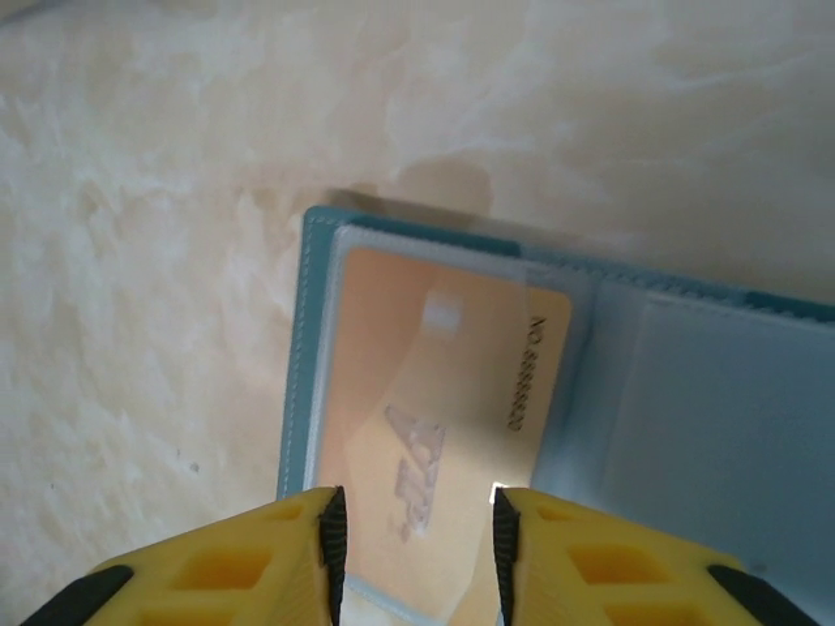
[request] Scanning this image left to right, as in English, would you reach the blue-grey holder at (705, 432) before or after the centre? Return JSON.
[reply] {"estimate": "after"}
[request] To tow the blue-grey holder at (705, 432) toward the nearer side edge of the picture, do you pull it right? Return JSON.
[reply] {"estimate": "yes"}
